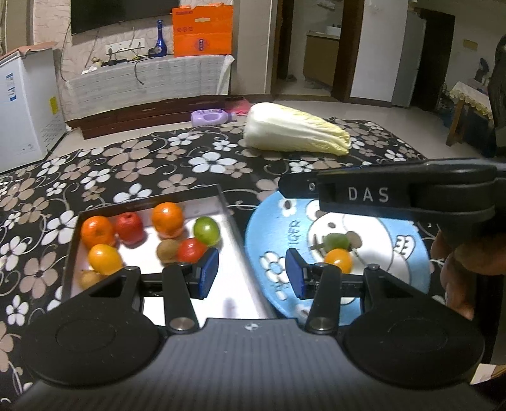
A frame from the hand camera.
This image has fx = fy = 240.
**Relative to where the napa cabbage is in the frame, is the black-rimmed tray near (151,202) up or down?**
down

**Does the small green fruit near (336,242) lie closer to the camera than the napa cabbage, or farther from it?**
closer

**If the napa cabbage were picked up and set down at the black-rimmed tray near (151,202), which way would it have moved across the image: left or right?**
left

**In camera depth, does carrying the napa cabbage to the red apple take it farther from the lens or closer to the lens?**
closer

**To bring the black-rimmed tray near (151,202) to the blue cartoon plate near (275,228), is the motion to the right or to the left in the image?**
right

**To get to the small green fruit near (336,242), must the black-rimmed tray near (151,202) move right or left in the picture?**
right

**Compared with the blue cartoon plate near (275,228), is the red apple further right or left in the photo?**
left

